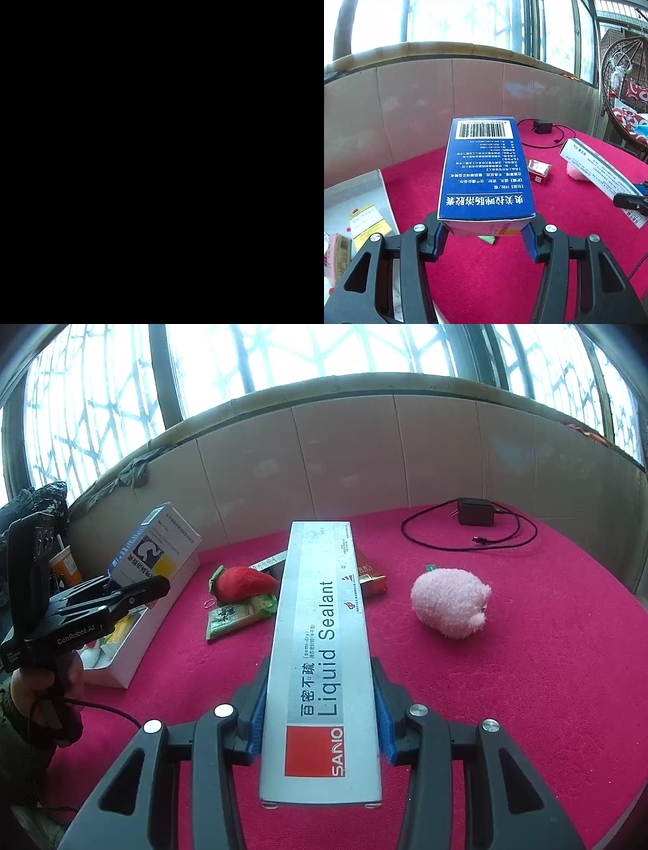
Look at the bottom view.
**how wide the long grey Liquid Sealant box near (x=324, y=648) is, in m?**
0.042 metres

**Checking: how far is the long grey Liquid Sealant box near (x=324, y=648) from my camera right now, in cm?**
10.5 centimetres

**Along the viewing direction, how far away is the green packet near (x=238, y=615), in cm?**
27.6 centimetres

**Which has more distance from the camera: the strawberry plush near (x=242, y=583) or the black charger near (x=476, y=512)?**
the black charger

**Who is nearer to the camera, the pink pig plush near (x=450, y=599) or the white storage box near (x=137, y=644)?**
the pink pig plush

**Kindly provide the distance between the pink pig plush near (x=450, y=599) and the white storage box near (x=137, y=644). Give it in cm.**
35.7 centimetres

